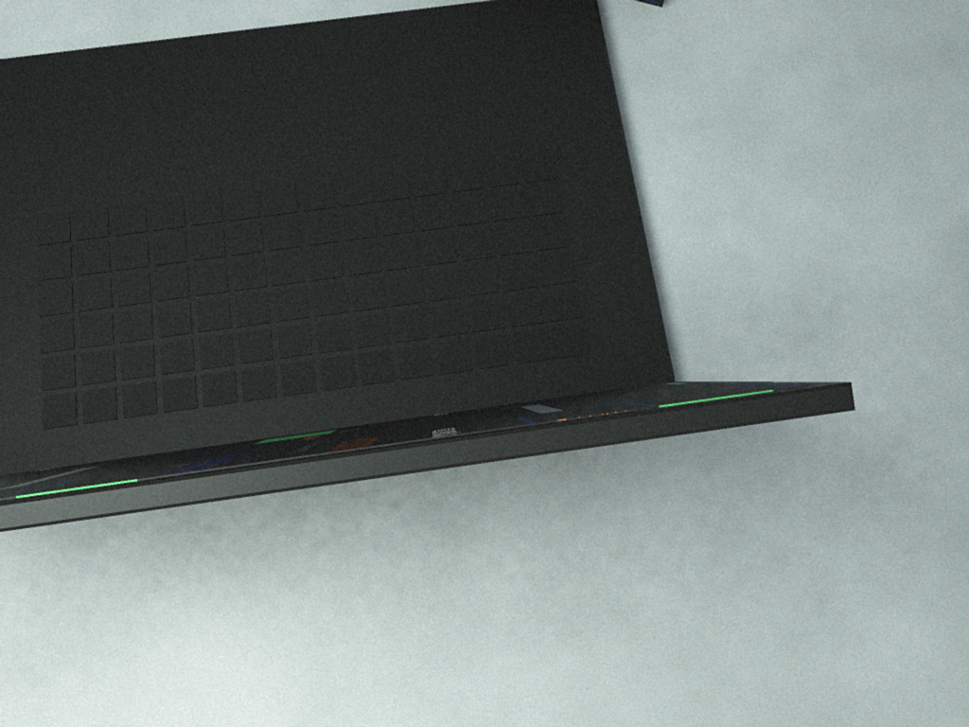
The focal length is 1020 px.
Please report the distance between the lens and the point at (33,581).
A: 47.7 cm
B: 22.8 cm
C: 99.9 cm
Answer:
A
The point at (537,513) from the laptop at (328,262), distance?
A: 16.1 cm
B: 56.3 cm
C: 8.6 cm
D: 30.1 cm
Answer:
A
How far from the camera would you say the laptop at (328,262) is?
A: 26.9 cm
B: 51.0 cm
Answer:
B
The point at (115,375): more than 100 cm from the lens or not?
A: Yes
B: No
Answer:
B
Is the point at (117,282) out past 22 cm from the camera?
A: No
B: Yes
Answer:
B
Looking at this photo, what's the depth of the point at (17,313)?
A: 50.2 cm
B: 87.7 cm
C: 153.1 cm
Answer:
A
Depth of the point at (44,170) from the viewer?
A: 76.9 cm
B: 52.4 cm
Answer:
B
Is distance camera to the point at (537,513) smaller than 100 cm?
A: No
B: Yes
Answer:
B
